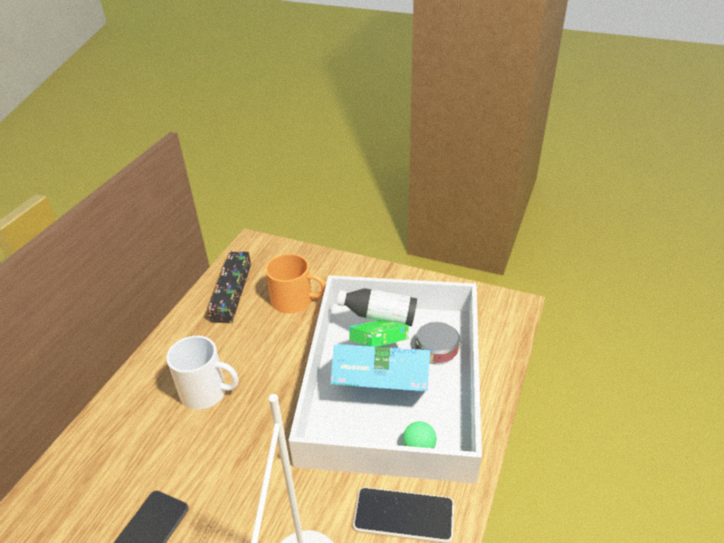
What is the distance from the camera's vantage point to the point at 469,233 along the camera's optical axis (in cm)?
257.0

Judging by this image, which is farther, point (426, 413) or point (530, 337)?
point (530, 337)

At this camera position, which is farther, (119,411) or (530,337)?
(530,337)

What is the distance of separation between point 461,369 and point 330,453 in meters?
0.32

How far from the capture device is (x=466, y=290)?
4.149 ft

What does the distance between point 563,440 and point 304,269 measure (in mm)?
1173

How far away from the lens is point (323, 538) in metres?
0.93

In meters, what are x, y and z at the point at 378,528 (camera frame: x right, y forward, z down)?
(0.025, 0.945, 0.388)

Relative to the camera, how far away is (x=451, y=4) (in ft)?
6.67

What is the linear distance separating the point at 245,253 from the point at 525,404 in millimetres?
1199

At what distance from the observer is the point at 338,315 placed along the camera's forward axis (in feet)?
4.28

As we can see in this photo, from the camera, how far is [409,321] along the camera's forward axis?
3.893 feet

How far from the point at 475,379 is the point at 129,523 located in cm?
59.7

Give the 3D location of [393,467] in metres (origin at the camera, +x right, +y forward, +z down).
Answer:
(0.050, 1.004, 0.314)

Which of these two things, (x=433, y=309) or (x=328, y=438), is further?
(x=433, y=309)

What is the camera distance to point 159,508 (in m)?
0.98

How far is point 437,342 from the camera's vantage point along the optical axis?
118.7 centimetres
